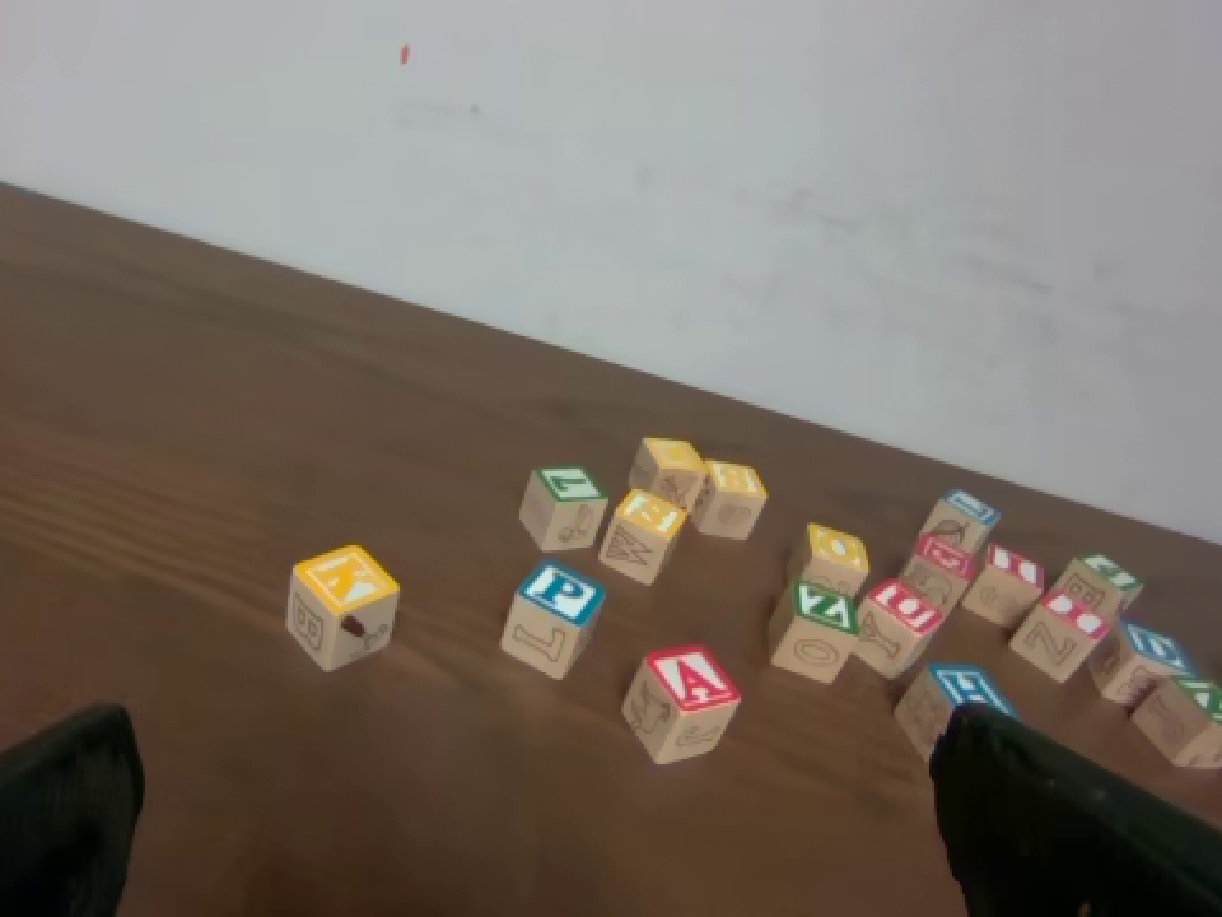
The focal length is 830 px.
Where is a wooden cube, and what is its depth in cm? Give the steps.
Position in the image: (681, 704)
Endpoints: (646, 656), (711, 747)
Size in the image = √((711 - 646)² + (747 - 656)²) = 112 px
Physical size ≈ 4.3 cm
Distance = focal length × physical size / size in the image = 830 × 4.3 / 112 = 31.9 cm
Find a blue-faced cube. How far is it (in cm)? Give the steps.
Position in the image: (556, 599)
Endpoints: (529, 662), (574, 573)
Size in the image = √((574 - 529)² + (662 - 573)²) = 100 px
Physical size ≈ 4.0 cm
Distance = focal length × physical size / size in the image = 830 × 4.0 / 100 = 33.2 cm
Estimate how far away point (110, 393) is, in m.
0.425
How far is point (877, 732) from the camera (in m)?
0.354
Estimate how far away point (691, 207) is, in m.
0.554
